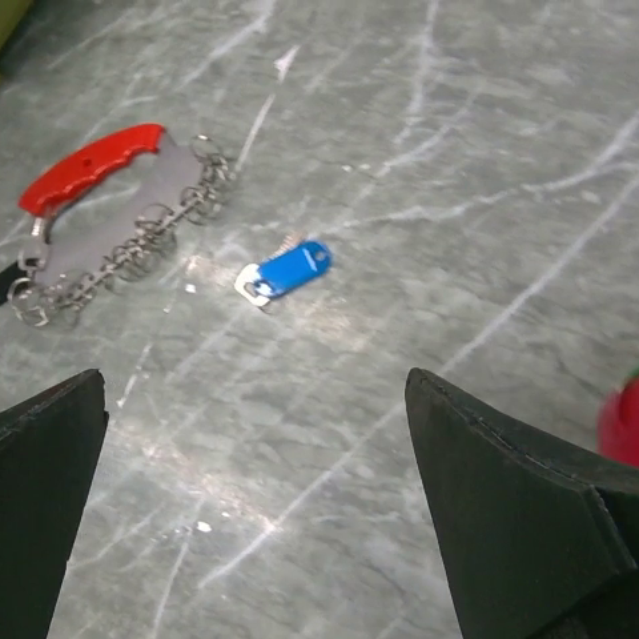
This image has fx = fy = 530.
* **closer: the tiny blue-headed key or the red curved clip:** the tiny blue-headed key
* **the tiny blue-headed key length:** 5.8 centimeters
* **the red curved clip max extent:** 11.7 centimeters
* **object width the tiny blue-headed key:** 2.2 centimeters
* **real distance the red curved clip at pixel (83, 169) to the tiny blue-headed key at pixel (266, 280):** 16.4 centimeters
